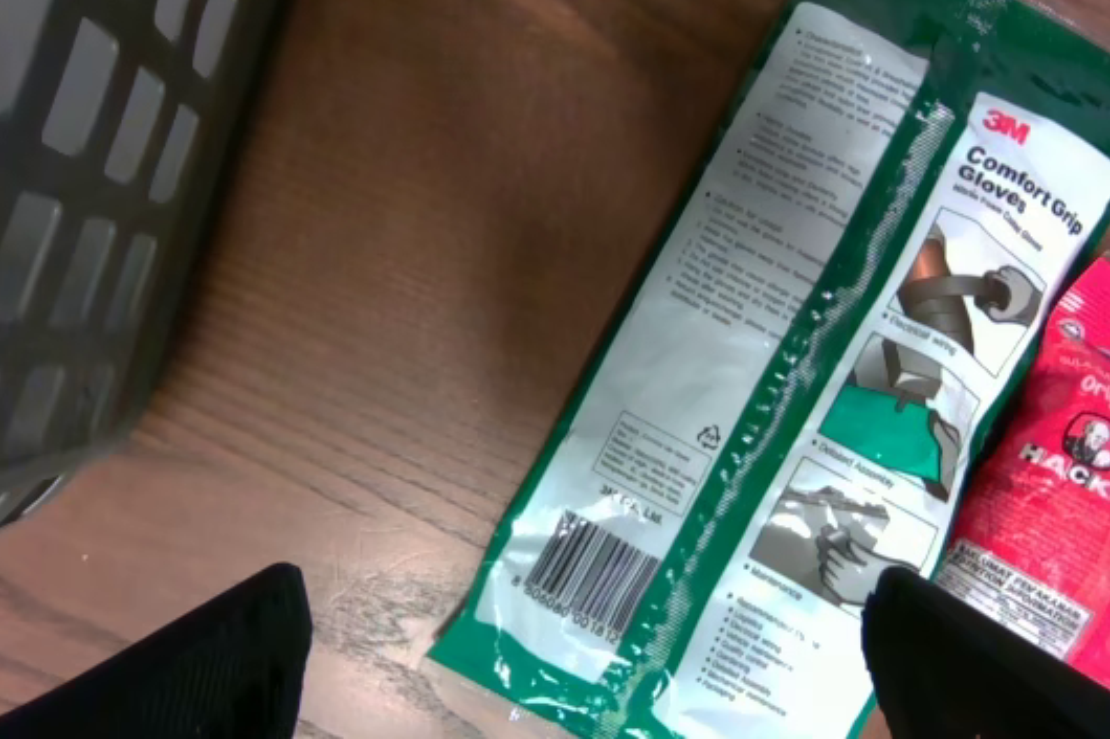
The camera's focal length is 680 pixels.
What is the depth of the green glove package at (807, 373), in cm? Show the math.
Actual span ≈ 12.6 cm
Opposite edges: (640, 282), (969, 462)
Span in the image = sqrt((969 - 640)^2 + (462 - 282)^2) = 375 px
Distance = focal length * actual span / span in the image = 680 * 12.6 / 375 = 22.8 cm
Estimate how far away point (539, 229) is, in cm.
24.1
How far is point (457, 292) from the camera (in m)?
0.239
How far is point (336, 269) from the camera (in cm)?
23.7
